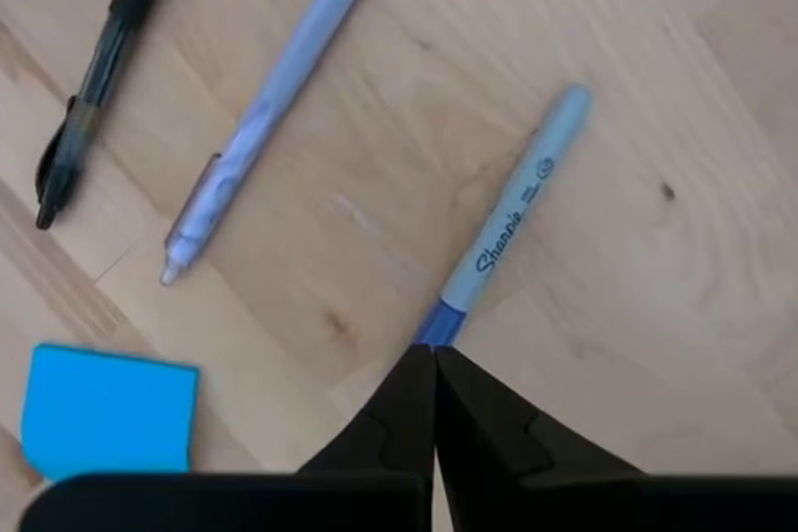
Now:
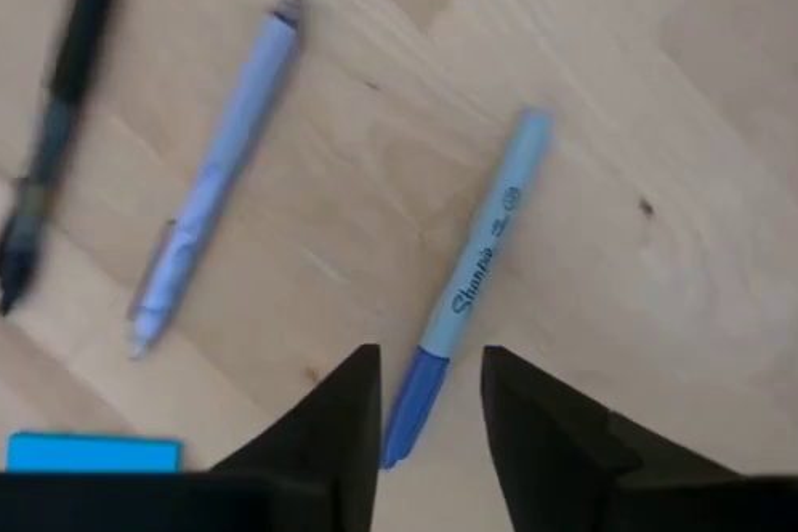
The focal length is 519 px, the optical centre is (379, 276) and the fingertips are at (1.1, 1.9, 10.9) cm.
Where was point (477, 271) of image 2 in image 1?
[504, 233]
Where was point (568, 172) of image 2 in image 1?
[599, 149]
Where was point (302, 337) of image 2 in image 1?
[328, 281]
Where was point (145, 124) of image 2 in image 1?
[199, 56]
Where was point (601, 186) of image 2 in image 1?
[629, 167]
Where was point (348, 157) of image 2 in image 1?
[393, 111]
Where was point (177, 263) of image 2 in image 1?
[217, 195]
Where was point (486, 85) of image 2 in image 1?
[534, 57]
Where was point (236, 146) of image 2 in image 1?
[289, 88]
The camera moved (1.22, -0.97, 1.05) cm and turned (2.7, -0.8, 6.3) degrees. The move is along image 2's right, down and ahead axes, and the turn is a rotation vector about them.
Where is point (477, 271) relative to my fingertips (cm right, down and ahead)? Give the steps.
In image 1: (504, 233)
Lens distortion: small
Corrected for the turn = (504, 233) rotated by (-2.7, 0.8, -6.3) degrees = (507, 244)
Parallax in x = 507 - 477 = 30 px
Pixels from centre = 507 - 379 = 128 px
Depth = (focal length · move right - pixels from centre · move ahead) / parallax = (519 · 1.22 - 128 · 1.05) / 30 = (633.18 - 134.4) / 30 = 498.78 / 30 = 16.6 cm
Right of the camera = (x - centre x) · depth / focal length = (477 - 379) · 16.6 / 519 = 3.1 cm
Down from the camera = (y - centre y) · depth / focal length = (271 - 276) · 16.6 / 519 = -0.2 cm
Offset = (right, down, depth) - fingertips = (3.1, -0.2, 16.6) - (1.1, 1.9, 10.9) = (2.0, -2.1, 5.7) cm
Between the fingers? no
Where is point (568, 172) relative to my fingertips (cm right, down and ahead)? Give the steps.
In image 1: (599, 149)
Lens distortion: small
Corrected for the turn = (599, 149) rotated by (-2.7, 0.8, -6.3) degrees = (591, 150)
Parallax in x = 591 - 568 = 23 px
Pixels from centre = 591 - 379 = 212 px
Depth = (focal length · move right - pixels from centre · move ahead) / parallax = (519 · 1.22 - 212 · 1.05) / 23 = (633.18 - 222.6) / 23 = 410.58 / 23 = 17.9 cm
Right of the camera = (x - centre x) · depth / focal length = (568 - 379) · 17.9 / 519 = 6.5 cm
Down from the camera = (y - centre y) · depth / focal length = (172 - 276) · 17.9 / 519 = -3.6 cm
Offset = (right, down, depth) - fingertips = (6.5, -3.6, 17.9) - (1.1, 1.9, 10.9) = (5.4, -5.5, 7.0) cm
Between the fingers? no
